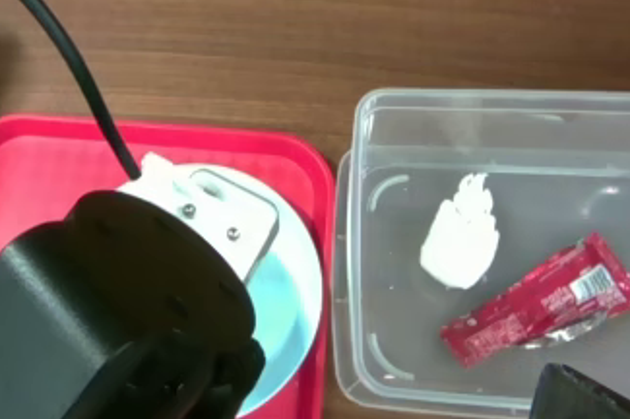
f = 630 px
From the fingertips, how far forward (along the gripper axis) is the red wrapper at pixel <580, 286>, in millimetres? It's 274 millimetres.
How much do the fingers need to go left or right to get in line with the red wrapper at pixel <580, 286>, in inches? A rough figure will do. Roughly 9 inches right for the red wrapper at pixel <580, 286>.
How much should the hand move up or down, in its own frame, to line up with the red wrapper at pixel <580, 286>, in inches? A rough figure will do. The TCP, moving up or down in the end effector's frame to center on the red wrapper at pixel <580, 286>, needs to go 7 inches down.
